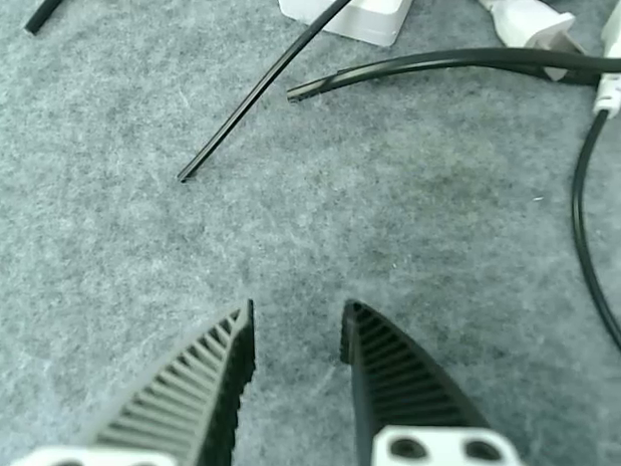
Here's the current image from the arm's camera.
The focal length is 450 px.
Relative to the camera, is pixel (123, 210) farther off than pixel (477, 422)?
yes
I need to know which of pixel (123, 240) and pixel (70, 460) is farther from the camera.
pixel (123, 240)
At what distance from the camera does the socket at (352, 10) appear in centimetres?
17.2 cm
